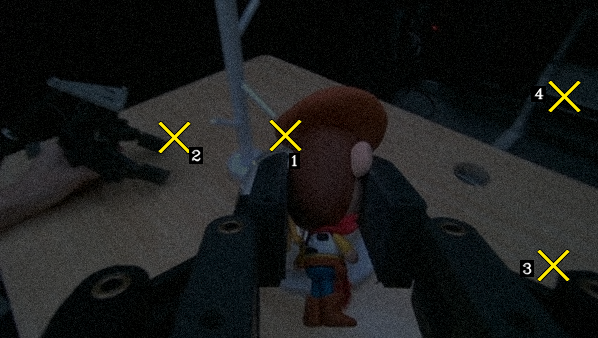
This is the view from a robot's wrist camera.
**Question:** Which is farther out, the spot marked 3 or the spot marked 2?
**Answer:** The spot marked 2

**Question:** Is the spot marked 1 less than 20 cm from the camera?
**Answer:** Yes

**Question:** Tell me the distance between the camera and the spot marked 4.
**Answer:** ~130.7 cm

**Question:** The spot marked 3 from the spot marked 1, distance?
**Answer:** ~37.0 cm

